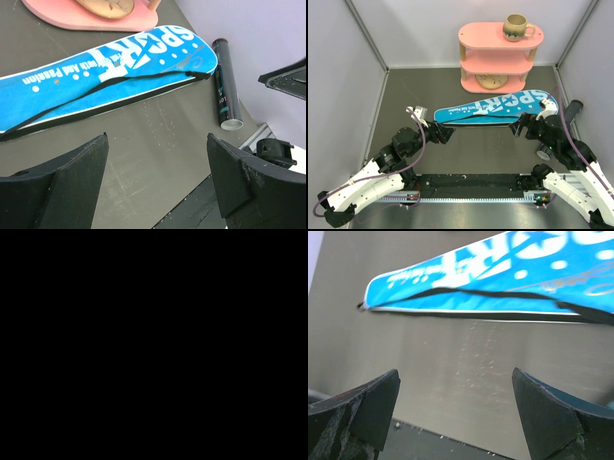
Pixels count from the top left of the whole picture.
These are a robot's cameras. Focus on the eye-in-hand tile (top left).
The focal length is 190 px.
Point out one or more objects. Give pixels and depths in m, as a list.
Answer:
- cover (95,81): 0.397 m
- tube (225,85): 0.642 m

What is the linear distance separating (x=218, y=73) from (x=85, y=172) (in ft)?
2.171

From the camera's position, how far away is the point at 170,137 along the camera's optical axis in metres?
0.481

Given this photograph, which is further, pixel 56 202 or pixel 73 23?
pixel 73 23

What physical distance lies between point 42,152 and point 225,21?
0.791 m

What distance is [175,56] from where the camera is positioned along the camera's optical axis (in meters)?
0.566

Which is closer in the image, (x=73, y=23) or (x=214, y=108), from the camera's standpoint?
(x=73, y=23)

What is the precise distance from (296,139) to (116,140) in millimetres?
706

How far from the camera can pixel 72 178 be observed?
88 mm

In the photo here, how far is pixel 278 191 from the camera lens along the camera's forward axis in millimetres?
60

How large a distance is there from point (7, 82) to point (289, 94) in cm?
45.8

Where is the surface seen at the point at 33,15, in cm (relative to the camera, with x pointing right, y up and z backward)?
(-27.9, 22.9, -42.2)

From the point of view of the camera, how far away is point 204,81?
666 millimetres

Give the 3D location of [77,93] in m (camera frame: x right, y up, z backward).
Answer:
(-0.152, 0.042, -0.365)

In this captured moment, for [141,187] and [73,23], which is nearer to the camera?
[141,187]

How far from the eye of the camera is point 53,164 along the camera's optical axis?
0.087 meters

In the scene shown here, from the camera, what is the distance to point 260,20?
0.674 metres

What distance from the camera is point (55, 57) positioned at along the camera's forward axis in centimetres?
40.6
